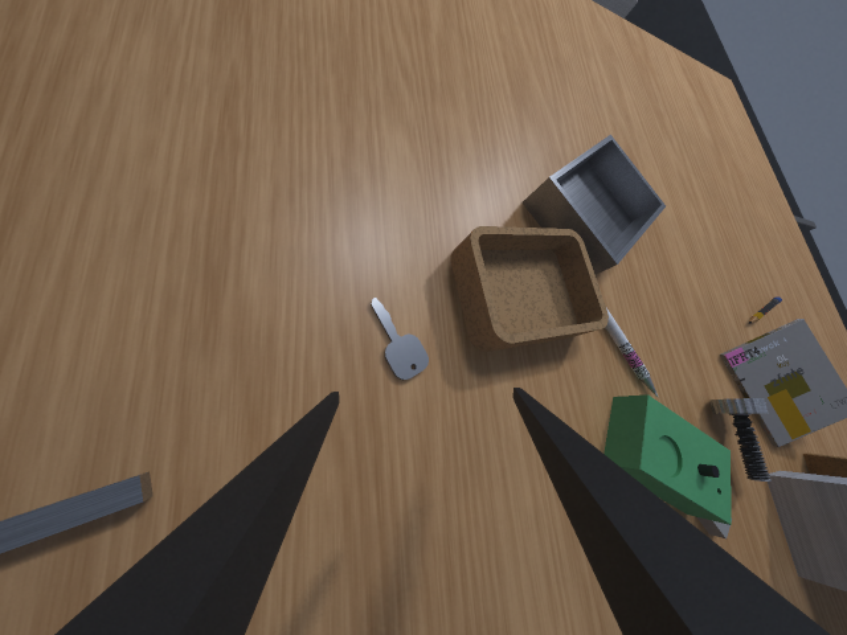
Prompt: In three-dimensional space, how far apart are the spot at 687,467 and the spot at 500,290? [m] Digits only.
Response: 0.19

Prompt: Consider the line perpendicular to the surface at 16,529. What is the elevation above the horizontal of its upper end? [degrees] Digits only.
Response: 90

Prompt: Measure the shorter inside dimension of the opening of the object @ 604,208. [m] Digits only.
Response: 0.08

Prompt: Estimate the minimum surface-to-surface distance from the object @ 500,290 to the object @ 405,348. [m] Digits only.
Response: 0.04

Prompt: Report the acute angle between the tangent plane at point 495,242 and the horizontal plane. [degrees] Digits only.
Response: 89

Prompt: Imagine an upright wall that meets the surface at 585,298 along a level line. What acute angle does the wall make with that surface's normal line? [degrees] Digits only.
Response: 90

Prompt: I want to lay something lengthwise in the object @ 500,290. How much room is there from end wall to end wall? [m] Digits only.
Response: 0.10

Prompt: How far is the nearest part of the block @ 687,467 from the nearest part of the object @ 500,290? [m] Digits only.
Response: 0.06

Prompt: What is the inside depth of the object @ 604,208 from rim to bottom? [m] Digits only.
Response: 0.03

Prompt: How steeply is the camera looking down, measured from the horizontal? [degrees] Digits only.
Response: 62

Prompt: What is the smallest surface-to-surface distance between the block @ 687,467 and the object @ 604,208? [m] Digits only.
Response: 0.11

